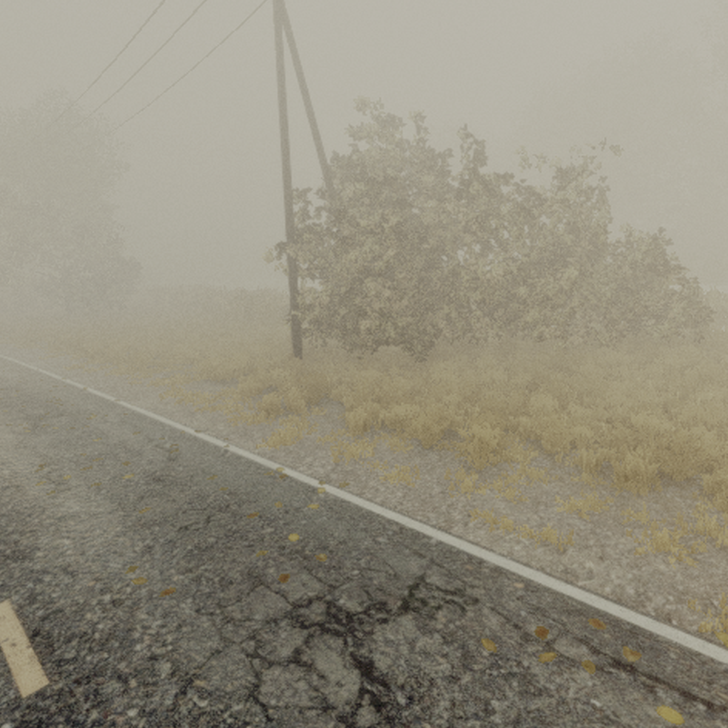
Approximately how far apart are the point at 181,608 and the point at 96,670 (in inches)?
30.6

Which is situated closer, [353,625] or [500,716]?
[500,716]

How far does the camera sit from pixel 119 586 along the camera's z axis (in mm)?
5178

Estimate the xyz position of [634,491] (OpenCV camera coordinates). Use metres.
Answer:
(3.59, 1.67, 6.46)

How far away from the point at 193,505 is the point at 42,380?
38.7 feet

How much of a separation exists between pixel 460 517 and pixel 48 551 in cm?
484

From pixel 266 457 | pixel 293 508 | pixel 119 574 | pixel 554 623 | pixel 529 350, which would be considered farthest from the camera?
pixel 529 350

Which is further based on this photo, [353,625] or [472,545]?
[472,545]

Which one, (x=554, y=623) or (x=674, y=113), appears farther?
(x=674, y=113)

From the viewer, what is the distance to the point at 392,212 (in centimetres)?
1227

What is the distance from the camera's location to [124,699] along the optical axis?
3855 mm

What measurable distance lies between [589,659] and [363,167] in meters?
13.5

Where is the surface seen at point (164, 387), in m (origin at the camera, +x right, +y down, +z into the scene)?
(-5.61, 0.64, 14.29)

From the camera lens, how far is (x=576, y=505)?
6126mm

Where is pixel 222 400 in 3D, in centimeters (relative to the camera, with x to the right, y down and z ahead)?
(-340, 85, 1222)

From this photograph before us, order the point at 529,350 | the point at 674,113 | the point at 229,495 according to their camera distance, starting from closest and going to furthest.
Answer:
the point at 229,495 < the point at 529,350 < the point at 674,113

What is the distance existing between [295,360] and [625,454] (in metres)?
8.81

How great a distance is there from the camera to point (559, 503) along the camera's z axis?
6.40 metres

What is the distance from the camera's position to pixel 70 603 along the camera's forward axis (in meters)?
4.99

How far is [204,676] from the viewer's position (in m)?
3.99

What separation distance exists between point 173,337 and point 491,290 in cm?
1571

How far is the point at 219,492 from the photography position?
7114 millimetres
